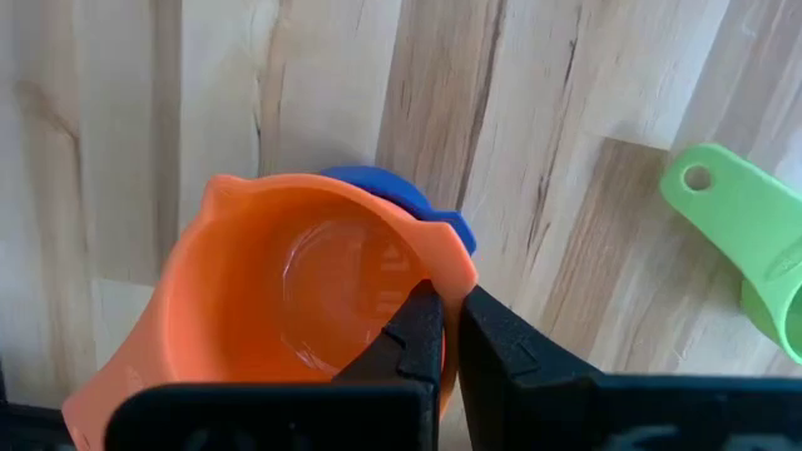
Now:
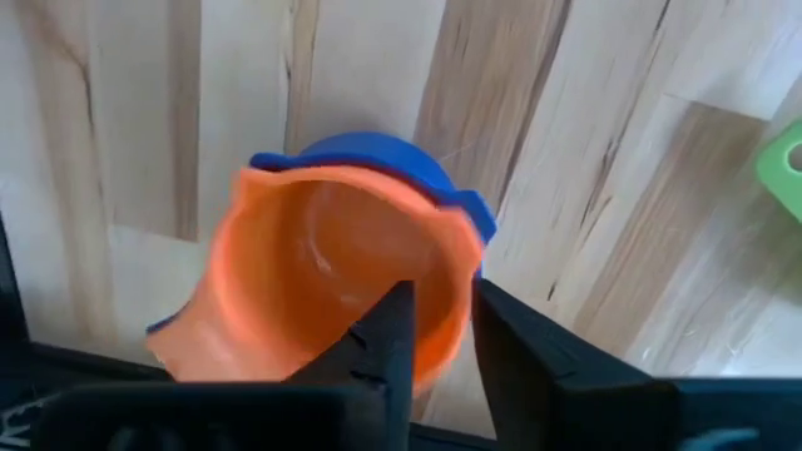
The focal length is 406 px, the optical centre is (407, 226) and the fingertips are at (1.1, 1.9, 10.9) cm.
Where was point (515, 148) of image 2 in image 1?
[461, 186]
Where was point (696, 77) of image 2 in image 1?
[604, 117]
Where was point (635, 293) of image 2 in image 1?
[584, 309]
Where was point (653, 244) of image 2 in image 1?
[592, 263]
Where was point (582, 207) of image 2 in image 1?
[525, 234]
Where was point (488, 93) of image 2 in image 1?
[433, 138]
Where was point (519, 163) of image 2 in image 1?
[465, 199]
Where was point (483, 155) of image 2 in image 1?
[434, 193]
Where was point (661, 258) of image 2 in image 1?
[601, 275]
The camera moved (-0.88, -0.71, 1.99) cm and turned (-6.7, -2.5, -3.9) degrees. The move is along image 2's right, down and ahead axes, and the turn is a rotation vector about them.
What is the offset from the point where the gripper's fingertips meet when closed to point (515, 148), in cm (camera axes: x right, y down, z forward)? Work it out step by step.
In image 1: (461, 186)
Lens distortion: small
Without the rotation = (461, 186) rotated by (6.7, 2.5, 3.9) degrees = (485, 141)
Parallax in x = 485 - 515 = -30 px
Pixels from centre = 485 - 407 = 78 px
Depth = (focal length · move right - pixels from centre · move ahead) / parallax = (406 · (-0.88) - 78 · 1.99) / (-30) = (-357.28 - 155.22) / (-30) = -512.5 / (-30) = 17.1 cm
Right of the camera = (x - centre x) · depth / focal length = (515 - 407) · 17.1 / 406 = 4.5 cm
Down from the camera = (y - centre y) · depth / focal length = (148 - 226) · 17.1 / 406 = -3.3 cm
From the fingertips = (right, down, depth) - fingertips = (4.5, -3.3, 17.1) - (1.1, 1.9, 10.9) = (3.4, -5.2, 6.2) cm
Would closing now pinch that exact spot? no
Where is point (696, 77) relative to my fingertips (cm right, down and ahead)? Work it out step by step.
In image 1: (604, 117)
Lens distortion: small
Without the rotation = (604, 117) rotated by (6.7, 2.5, 3.9) degrees = (644, 76)
Parallax in x = 644 - 696 = -52 px
Pixels from centre = 644 - 407 = 237 px
Depth = (focal length · move right - pixels from centre · move ahead) / parallax = (406 · (-0.88) - 237 · 1.99) / (-52) = (-357.28 - 471.63) / (-52) = -828.91 / (-52) = 15.9 cm
Right of the camera = (x - centre x) · depth / focal length = (696 - 407) · 15.9 / 406 = 11.3 cm
Down from the camera = (y - centre y) · depth / focal length = (77 - 226) · 15.9 / 406 = -5.8 cm
From the fingertips = (right, down, depth) - fingertips = (11.3, -5.8, 15.9) - (1.1, 1.9, 10.9) = (10.2, -7.7, 5.0) cm
Would closing now pinch that exact spot? no
